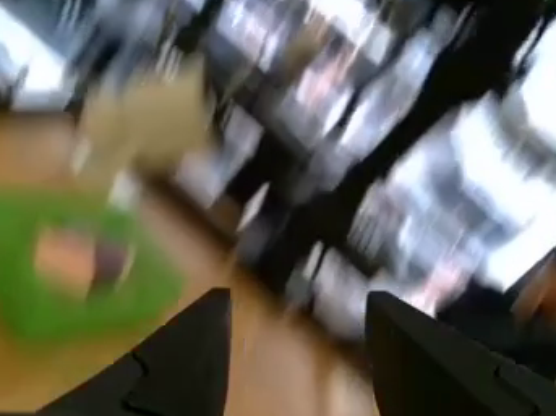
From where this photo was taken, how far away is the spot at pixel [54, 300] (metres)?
Its depth is about 0.35m.
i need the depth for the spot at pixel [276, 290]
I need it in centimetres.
Maybe 74cm.
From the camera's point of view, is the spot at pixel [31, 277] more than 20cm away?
Yes
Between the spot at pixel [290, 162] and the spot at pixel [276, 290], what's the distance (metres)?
Best guess: 0.48m.
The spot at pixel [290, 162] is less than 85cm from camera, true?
No
